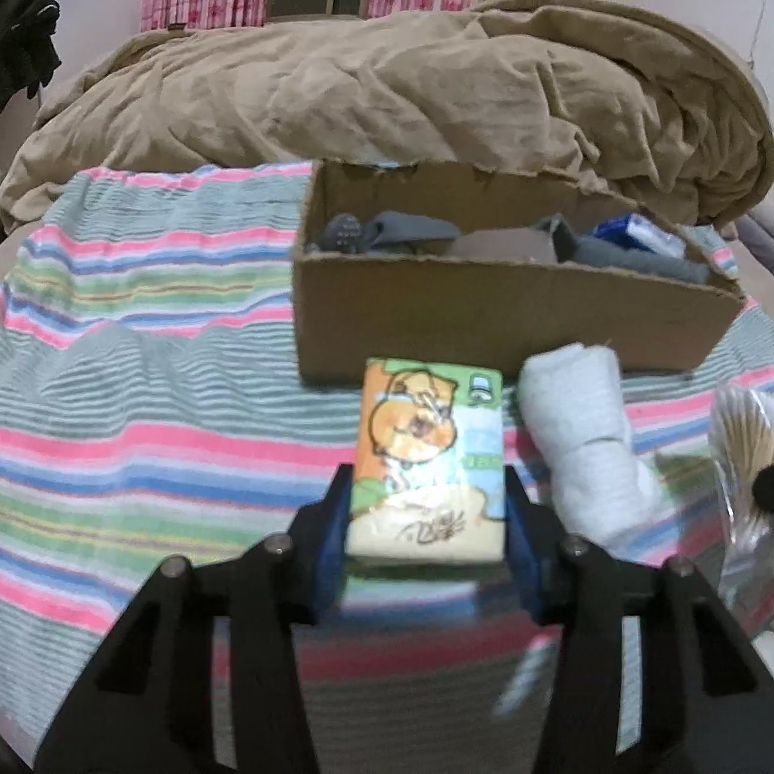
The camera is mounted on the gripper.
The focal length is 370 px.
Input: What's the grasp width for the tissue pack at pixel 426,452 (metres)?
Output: approx. 0.04 m
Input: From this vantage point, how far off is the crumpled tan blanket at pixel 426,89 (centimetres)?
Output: approx. 27 cm
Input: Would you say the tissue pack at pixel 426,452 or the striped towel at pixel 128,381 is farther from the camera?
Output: the striped towel
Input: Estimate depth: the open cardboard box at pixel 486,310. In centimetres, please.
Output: approx. 13 cm
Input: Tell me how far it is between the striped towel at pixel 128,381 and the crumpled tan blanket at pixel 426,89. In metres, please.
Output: approx. 0.35 m
